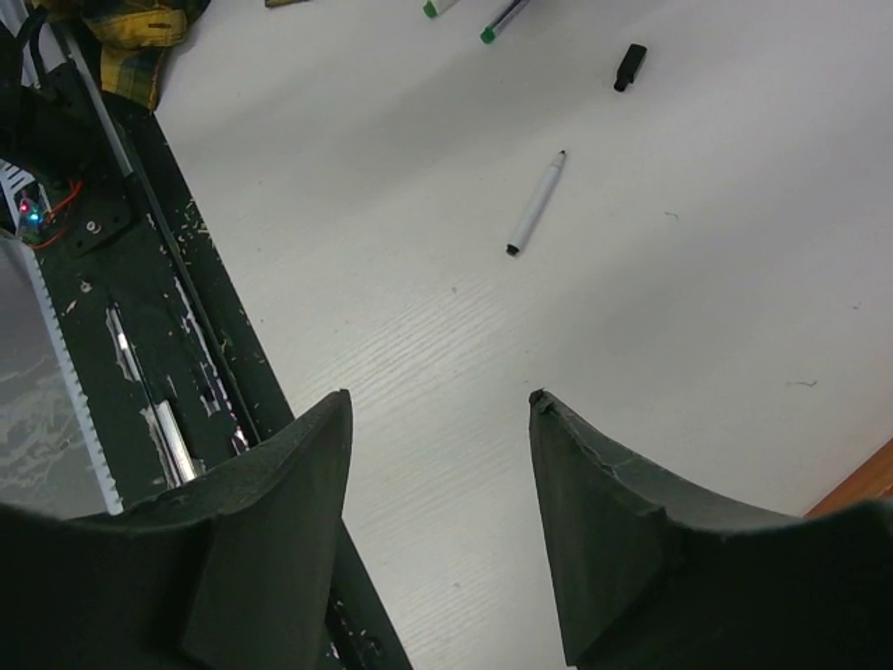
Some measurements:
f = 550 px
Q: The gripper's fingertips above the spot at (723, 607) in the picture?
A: Yes.
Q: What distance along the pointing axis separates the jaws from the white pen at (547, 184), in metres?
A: About 0.251 metres along the axis.
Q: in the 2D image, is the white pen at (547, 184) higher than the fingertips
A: Yes.
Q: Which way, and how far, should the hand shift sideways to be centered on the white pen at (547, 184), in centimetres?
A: 7.6 centimetres to the right to line up with the white pen at (547, 184).
